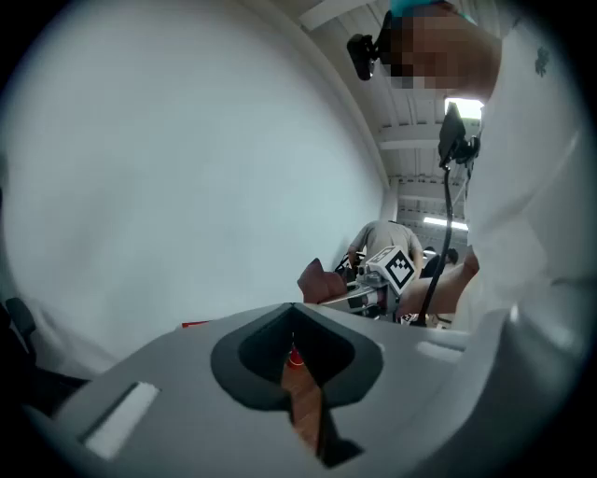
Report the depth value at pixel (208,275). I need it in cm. It's roughly 56.0 cm from the lens.
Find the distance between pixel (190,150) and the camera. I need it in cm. Roughly 43.1 cm.
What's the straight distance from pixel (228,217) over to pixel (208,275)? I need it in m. Approximately 0.282 m.
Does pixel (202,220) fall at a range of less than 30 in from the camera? yes
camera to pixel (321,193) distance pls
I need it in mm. Depth: 1002 mm.
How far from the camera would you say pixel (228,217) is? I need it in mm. 596 mm.
